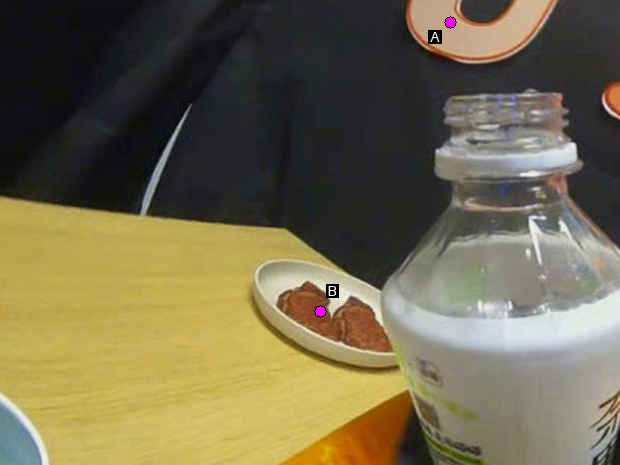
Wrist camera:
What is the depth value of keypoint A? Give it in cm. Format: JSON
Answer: {"result_cm": 68.6}
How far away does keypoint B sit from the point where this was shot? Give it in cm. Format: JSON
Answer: {"result_cm": 53.0}
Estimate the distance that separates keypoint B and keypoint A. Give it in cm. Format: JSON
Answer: {"result_cm": 51.7}
